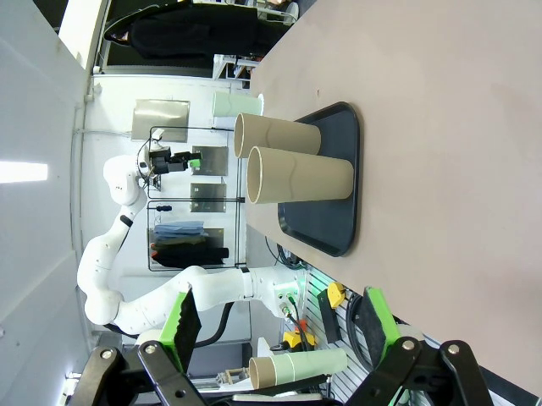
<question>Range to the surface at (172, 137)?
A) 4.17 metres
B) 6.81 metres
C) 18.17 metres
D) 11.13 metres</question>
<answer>A)</answer>
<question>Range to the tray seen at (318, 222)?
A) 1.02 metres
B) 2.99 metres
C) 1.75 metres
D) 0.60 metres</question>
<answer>D)</answer>
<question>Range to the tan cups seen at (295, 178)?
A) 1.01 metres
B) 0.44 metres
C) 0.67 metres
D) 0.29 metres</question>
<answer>B)</answer>
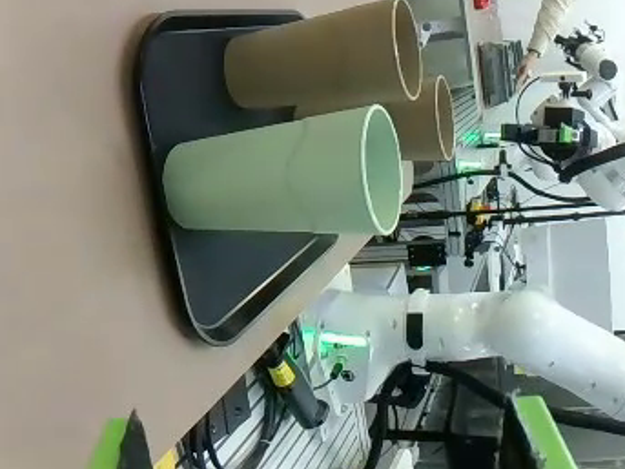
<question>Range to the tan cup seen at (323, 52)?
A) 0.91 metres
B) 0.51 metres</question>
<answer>B)</answer>
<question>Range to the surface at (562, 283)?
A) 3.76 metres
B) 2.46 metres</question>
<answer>B)</answer>
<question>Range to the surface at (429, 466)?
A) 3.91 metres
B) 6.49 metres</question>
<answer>A)</answer>
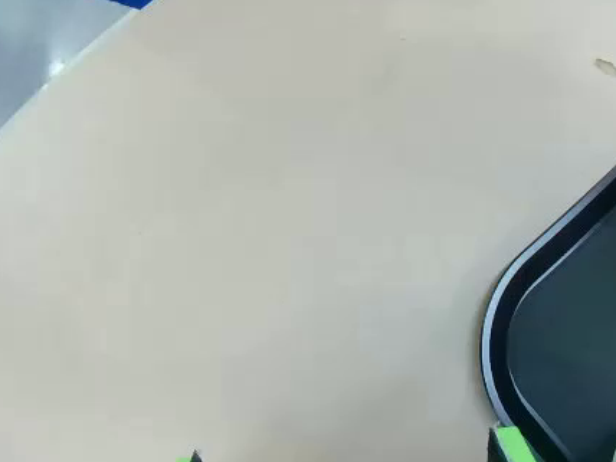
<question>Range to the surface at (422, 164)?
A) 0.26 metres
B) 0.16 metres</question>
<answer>A)</answer>
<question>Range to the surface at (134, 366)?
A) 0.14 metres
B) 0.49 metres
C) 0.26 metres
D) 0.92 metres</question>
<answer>C)</answer>
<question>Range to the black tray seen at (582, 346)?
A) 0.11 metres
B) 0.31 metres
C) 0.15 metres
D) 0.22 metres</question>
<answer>D)</answer>
